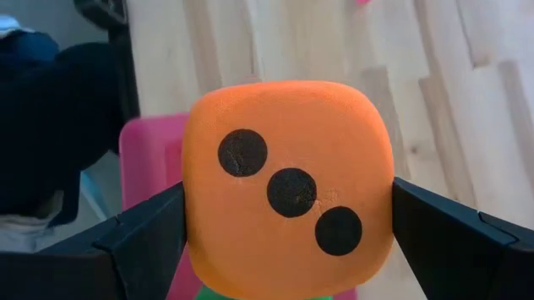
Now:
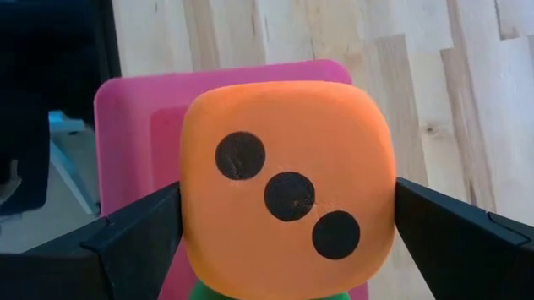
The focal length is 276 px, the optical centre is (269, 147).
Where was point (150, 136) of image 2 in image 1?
[165, 164]
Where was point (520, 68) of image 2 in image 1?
[492, 92]
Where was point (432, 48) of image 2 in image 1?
[411, 77]
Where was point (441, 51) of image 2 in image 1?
[419, 79]
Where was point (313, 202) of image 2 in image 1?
moved
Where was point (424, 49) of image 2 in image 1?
[404, 79]
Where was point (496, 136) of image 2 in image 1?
[476, 154]
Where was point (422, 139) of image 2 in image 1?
[407, 161]
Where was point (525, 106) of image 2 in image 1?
[500, 125]
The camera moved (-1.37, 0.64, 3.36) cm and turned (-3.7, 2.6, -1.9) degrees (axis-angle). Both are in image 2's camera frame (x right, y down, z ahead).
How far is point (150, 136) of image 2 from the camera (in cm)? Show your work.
Match in image 1: (165, 164)
Lens distortion: small
Corrected for the turn = (165, 164) rotated by (3.7, -2.6, 1.9) degrees = (150, 143)
Disparity in y = 143 - 136 = 7 px, too small to triangulate
Estimated depth: about 25.9 cm
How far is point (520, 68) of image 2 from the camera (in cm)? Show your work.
Match in image 1: (492, 92)
Lens distortion: small
Corrected for the turn = (492, 92) rotated by (3.7, -2.6, 1.9) degrees = (477, 83)
Disparity in x = 477 - 520 = -43 px
Pixels from centre = 477 - 269 = 208 px
Depth = (focal length * move right - pixels from centre * move ahead) / disparity = (276 * (-1.37) - 208 * 3.36) / (-43) = (-378.12 - 698.88) / (-43) = -1077 / (-43) = 25.0 cm
